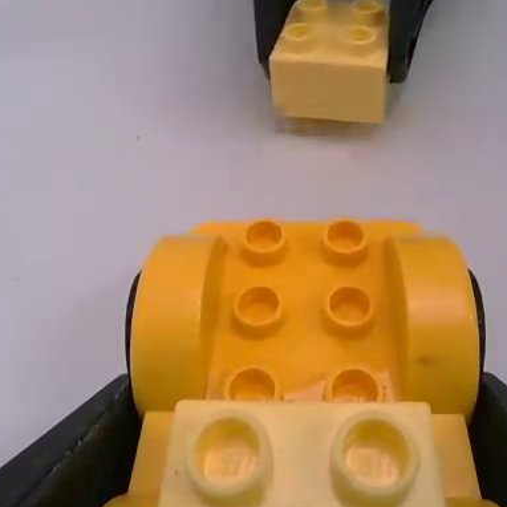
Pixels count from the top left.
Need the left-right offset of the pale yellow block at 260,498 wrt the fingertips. It's 4 mm to the left.
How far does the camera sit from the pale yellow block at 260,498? 57 mm from the camera.
